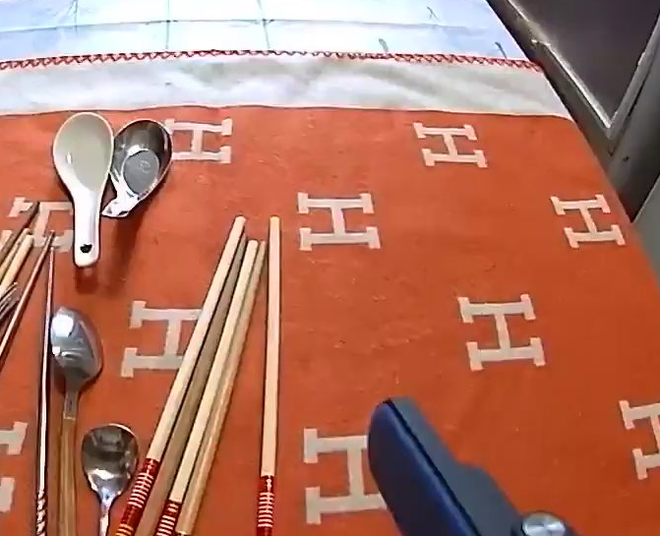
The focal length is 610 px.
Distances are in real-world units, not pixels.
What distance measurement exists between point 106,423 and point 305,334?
10.6 centimetres

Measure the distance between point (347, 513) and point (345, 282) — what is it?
124mm

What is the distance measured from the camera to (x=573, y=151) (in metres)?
0.425

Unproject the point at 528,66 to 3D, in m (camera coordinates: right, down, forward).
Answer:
(0.184, -0.170, 0.493)

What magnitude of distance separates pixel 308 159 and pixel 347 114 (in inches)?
2.29

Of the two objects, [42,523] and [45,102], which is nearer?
[42,523]

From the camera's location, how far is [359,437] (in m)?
0.270

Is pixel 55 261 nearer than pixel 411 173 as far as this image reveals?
Yes

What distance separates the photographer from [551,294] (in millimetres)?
338

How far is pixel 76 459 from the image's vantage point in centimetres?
24.1

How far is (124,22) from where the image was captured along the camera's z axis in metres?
0.477

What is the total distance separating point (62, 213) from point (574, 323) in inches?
12.04

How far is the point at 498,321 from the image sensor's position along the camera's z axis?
12.63 inches

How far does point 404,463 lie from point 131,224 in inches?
10.35

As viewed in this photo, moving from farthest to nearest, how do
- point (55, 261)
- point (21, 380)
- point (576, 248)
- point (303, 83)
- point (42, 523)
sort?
point (303, 83) → point (576, 248) → point (55, 261) → point (21, 380) → point (42, 523)

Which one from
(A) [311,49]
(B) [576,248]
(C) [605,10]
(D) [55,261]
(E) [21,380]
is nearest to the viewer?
(E) [21,380]

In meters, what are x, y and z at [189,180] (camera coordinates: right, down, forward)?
(-0.085, -0.053, 0.356)

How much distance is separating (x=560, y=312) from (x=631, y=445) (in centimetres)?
8.7

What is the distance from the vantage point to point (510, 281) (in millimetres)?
339

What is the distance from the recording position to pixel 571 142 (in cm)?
43.2

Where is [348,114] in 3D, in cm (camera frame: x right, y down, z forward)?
(1.6, -10.6, 41.5)

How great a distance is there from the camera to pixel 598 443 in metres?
0.282

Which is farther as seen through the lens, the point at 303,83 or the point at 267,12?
the point at 267,12
